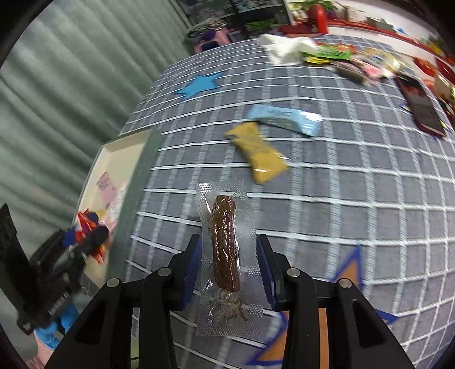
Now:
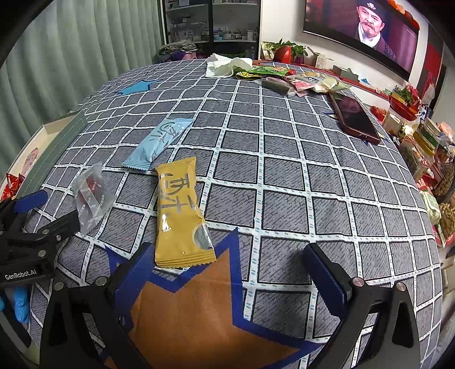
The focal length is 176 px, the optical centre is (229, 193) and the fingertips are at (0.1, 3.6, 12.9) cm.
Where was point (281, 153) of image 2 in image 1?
[380, 165]
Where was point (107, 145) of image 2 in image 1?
[211, 163]
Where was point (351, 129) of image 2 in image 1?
[423, 125]
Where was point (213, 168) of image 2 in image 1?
[337, 189]
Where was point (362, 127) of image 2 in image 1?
[431, 121]
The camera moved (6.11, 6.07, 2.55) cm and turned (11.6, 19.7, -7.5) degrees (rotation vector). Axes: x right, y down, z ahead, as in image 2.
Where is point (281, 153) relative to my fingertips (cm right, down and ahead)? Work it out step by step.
Same point in image 1: (380, 165)
Lens distortion: noticeable, but triangulation still works here
With the camera's turn undone = (380, 165) rotated by (-11.6, -19.7, 7.5) degrees = (296, 216)
Disparity in y = 216 − 153 = 63 px
Pixels from centre = 216 − 193 = 23 px
Depth = (focal length × move down − pixels from centre × move ahead) ÷ disparity = (176 × 6.07 − 23 × 2.55) ÷ 63 = (1068.32 − 58.65) ÷ 63 = 1009.67 ÷ 63 = 16.0 cm
Right of the camera ≈ 5.0 cm
Down from the camera ≈ -3.9 cm
Offset = (right, down, depth) − fingertips = (5.0, -3.9, 16.0) − (0.1, 3.6, 12.9) = (4.9, -7.5, 3.1) cm
Between the fingers? no
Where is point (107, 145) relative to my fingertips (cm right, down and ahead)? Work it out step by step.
Same point in image 1: (211, 163)
Lens distortion: too large to triangulate
Estimated depth ≈ 18.1 cm
Right of the camera ≈ -15.8 cm
Down from the camera ≈ -6.3 cm
Offset = (right, down, depth) − fingertips = (-15.8, -6.3, 18.1) − (0.1, 3.6, 12.9) = (-15.9, -9.9, 5.2) cm
Between the fingers? no
